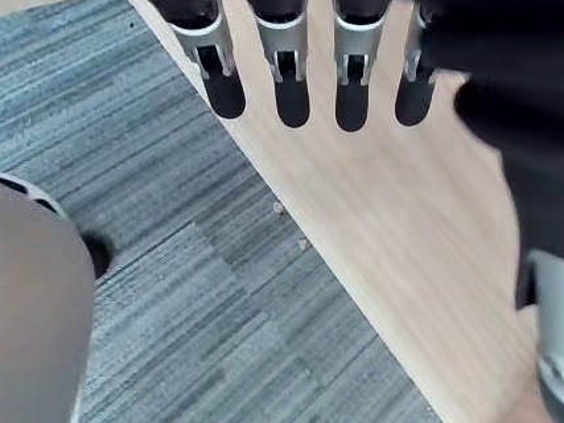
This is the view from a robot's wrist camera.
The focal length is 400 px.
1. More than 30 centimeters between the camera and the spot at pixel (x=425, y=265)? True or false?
True
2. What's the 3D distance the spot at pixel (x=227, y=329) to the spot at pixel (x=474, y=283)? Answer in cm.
37.0 centimeters
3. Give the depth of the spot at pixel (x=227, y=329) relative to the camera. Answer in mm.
576 millimeters
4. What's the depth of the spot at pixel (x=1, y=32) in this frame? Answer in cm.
55.3 centimeters
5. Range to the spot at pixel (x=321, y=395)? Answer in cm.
59.4 centimeters
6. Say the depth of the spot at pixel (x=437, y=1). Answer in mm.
48 millimeters
